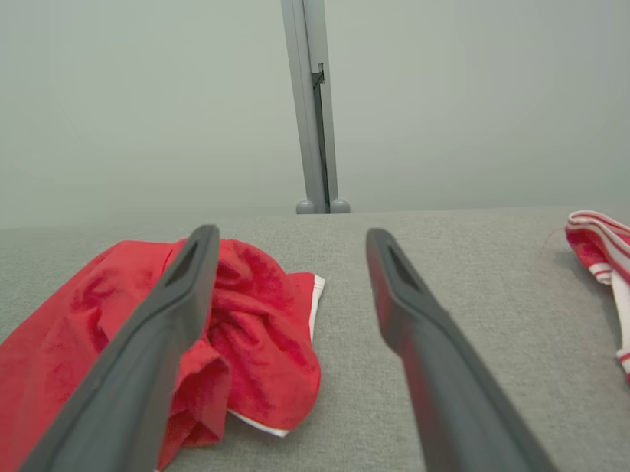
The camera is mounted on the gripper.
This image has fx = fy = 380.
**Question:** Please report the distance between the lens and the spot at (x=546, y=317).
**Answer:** 276 millimetres.

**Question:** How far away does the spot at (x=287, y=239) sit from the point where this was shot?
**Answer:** 411 millimetres.

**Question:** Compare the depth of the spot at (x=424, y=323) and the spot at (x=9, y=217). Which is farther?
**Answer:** The spot at (x=9, y=217).

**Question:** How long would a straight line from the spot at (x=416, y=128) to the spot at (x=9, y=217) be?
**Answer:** 1013 millimetres.

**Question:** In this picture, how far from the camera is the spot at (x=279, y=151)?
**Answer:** 716 millimetres.

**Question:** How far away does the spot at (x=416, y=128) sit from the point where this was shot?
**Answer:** 660 millimetres.

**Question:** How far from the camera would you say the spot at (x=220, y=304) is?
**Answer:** 220 millimetres.

